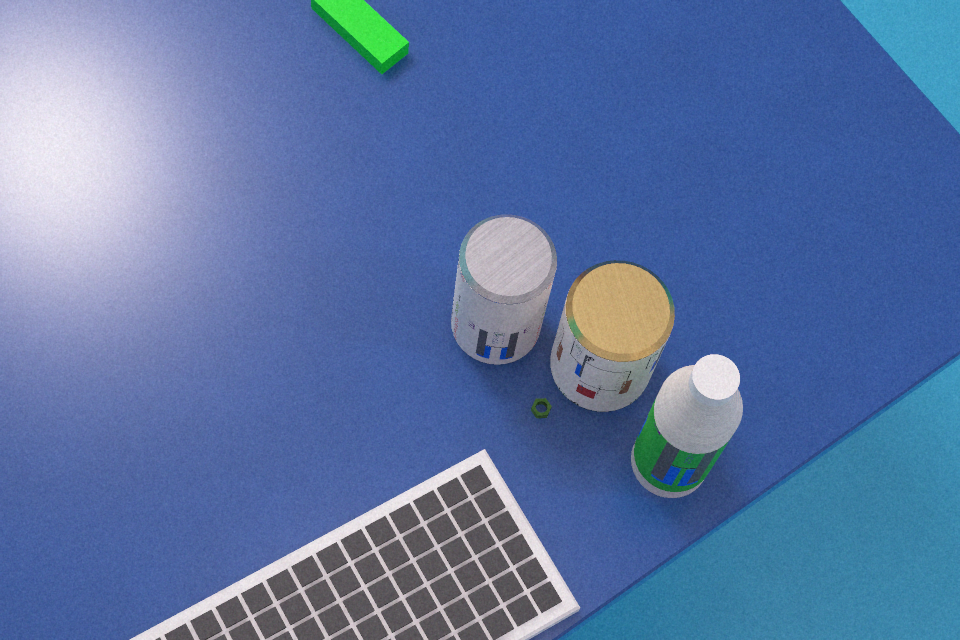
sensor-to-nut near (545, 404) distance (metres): 1.21
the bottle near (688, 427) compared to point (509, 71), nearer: bottle near (688, 427)
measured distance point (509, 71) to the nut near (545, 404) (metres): 0.28
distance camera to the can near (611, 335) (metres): 1.11
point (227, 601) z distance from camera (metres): 1.12
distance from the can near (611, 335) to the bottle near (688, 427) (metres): 0.09
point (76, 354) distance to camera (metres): 1.20
